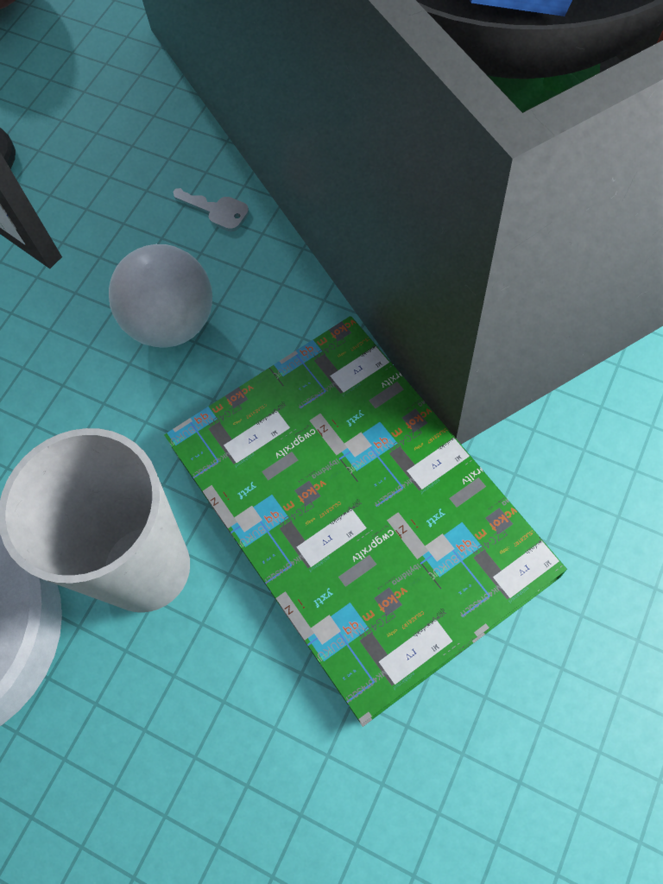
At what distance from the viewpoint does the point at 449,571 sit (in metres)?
0.401

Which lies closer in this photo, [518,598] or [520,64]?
[520,64]

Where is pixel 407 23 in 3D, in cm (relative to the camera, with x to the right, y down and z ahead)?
(2.5, -13.6, 26.8)

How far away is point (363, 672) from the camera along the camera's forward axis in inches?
15.12

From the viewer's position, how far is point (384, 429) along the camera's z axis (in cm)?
43.3

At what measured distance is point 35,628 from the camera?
15.25 inches

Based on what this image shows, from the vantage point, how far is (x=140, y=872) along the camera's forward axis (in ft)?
1.223

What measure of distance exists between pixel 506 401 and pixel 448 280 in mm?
112

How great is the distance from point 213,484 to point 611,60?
387 mm

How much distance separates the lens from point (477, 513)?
412 millimetres

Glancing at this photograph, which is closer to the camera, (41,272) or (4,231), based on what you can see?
(4,231)

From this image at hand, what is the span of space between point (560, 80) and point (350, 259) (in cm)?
13.3

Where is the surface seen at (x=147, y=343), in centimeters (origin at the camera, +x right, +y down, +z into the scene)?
(-10.2, -5.5, 45.6)

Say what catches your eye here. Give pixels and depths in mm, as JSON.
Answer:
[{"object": "key", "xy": [218, 210], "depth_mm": 515}, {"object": "cup", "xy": [95, 520], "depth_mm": 405}]

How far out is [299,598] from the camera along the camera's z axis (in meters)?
0.400

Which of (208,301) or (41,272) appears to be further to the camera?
(41,272)

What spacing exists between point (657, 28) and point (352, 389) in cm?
29.8

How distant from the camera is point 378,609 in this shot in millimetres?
395
